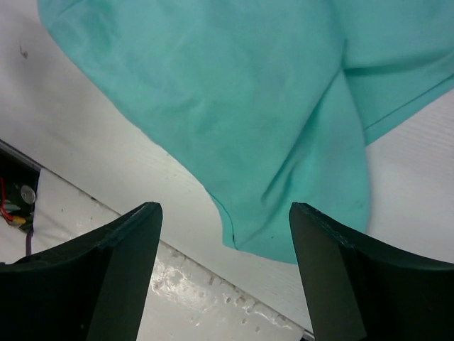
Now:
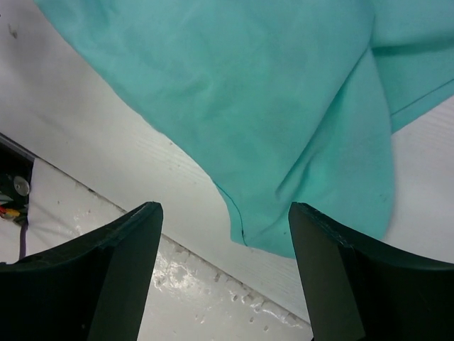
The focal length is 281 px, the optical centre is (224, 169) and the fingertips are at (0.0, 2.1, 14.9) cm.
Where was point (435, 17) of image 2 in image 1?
[397, 43]
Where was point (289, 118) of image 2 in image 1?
[271, 132]
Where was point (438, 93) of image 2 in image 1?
[407, 108]
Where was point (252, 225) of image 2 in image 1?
[242, 230]
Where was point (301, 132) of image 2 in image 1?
[282, 144]
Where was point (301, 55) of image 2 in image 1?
[280, 76]
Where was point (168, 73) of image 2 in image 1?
[164, 91]
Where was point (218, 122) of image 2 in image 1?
[209, 135]
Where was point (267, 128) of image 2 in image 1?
[252, 141]
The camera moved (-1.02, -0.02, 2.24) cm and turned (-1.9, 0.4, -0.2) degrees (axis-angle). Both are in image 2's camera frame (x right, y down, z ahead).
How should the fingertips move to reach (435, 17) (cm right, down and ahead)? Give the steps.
In image 1: (397, 43)
Lens distortion: small
Corrected for the turn = (397, 43) rotated by (1.9, -0.4, 0.2) degrees = (397, 33)
Disparity in x = 397 - 435 = -38 px
Pixels from centre = 397 - 224 = 173 px
Depth = (focal length * move right - pixels from centre * move ahead) / disparity = (281 * (-1.02) - 173 * 2.24) / (-38) = (-286.62 - 387.52) / (-38) = -674.14 / (-38) = 17.7 cm
Right of the camera ~ 13.5 cm
Down from the camera ~ -9.7 cm
From the fingertips = (right, down, depth) - fingertips = (13.5, -9.7, 17.7) - (0.0, 2.1, 14.9) = (13.5, -11.8, 2.8) cm
Would closing now pinch that exact spot? no
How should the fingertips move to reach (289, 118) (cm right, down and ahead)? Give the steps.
In image 1: (271, 132)
Lens distortion: small
Corrected for the turn = (271, 132) rotated by (1.9, -0.4, 0.2) degrees = (269, 123)
Disparity in x = 269 - 289 = -20 px
Pixels from centre = 269 - 224 = 45 px
Depth = (focal length * move right - pixels from centre * move ahead) / disparity = (281 * (-1.02) - 45 * 2.24) / (-20) = (-286.62 - 100.8) / (-20) = -387.42 / (-20) = 19.4 cm
Right of the camera = (x - centre x) * depth / focal length = (289 - 224) * 19.4 / 281 = 4.5 cm
Down from the camera = (y - centre y) * depth / focal length = (118 - 169) * 19.4 / 281 = -3.5 cm
From the fingertips = (right, down, depth) - fingertips = (4.5, -3.5, 19.4) - (0.0, 2.1, 14.9) = (4.5, -5.6, 4.5) cm
Would closing now pinch that exact spot? no
